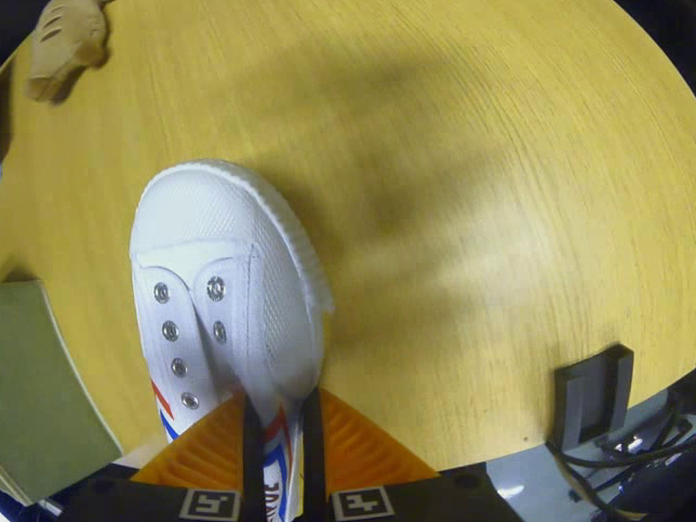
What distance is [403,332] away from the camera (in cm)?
17.2

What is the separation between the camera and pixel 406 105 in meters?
0.158

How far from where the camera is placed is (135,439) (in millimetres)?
238

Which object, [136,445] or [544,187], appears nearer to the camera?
[544,187]

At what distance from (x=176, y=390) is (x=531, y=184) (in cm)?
18.9

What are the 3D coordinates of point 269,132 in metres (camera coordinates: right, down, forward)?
(-0.040, -0.080, 0.178)

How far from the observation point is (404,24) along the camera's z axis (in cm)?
15.0

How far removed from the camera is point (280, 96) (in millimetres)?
174

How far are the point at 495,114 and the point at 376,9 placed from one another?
0.097 metres

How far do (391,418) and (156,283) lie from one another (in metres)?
0.146

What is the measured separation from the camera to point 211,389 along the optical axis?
12.1cm

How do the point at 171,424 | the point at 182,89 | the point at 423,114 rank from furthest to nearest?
the point at 182,89
the point at 423,114
the point at 171,424

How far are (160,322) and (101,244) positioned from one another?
149mm

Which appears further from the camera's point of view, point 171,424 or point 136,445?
point 136,445

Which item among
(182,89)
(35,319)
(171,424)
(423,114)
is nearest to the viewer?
(171,424)

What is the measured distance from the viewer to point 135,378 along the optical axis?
0.224 m

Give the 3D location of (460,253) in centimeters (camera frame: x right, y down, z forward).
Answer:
(5.3, -0.4, 16.0)

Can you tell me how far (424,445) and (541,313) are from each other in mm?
104

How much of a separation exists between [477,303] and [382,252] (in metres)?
0.054

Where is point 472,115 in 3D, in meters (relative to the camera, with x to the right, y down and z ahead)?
(0.063, -0.079, 0.150)

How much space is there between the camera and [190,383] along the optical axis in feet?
0.404

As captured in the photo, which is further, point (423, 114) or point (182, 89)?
point (182, 89)

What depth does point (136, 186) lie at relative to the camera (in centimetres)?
20.4
